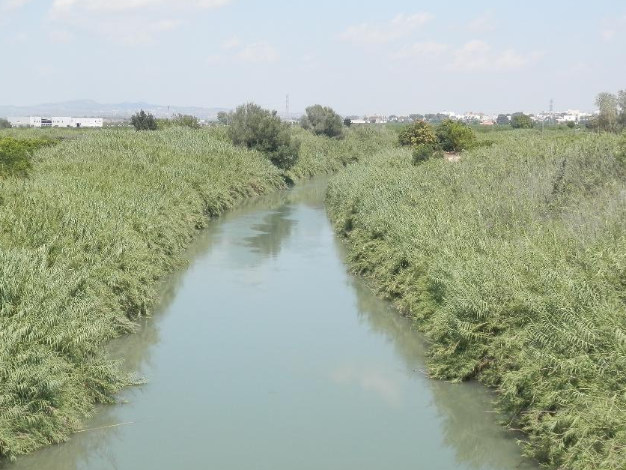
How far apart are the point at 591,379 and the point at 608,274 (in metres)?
2.26

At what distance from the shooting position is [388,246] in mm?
18355

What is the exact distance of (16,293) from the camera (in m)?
9.78

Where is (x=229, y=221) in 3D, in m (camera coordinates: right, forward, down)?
(-3.13, 29.16, -0.51)

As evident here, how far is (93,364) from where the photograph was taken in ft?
34.3

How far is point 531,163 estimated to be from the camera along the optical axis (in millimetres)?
20003

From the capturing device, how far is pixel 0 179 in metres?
17.0

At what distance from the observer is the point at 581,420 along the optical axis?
761 centimetres

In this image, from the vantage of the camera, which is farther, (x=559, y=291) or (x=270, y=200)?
(x=270, y=200)

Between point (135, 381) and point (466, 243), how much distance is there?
639 cm

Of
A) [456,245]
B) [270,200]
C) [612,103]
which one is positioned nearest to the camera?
[456,245]

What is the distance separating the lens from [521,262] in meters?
11.6

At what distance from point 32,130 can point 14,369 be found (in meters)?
60.0

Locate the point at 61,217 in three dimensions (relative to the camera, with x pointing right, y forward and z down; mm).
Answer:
(-4701, 14431, -338)

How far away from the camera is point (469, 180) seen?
2020 cm

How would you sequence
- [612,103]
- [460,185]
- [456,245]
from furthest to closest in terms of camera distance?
[612,103] > [460,185] > [456,245]

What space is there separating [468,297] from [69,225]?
24.1 feet

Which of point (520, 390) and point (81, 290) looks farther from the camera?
point (81, 290)

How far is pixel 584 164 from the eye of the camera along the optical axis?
61.2ft

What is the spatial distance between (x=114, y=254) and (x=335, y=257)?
9.21 meters

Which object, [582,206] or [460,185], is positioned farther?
[460,185]

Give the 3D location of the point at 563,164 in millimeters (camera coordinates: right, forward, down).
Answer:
(6149, 19497, -1728)

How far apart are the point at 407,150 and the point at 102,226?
2600 centimetres
